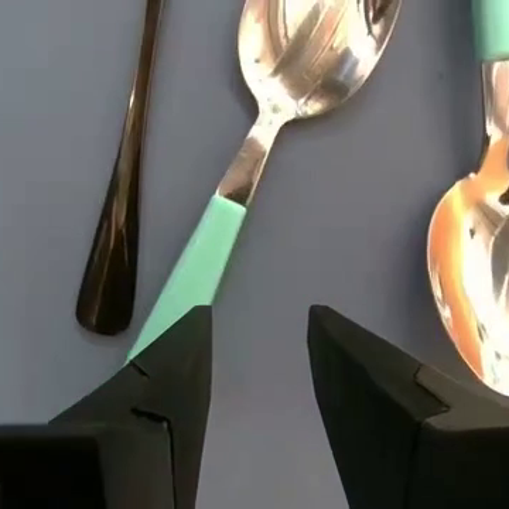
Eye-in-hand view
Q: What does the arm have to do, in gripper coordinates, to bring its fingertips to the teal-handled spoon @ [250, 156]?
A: 0.003 m left, 0.036 m up, 0.037 m forward
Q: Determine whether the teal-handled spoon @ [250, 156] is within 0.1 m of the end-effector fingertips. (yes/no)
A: yes
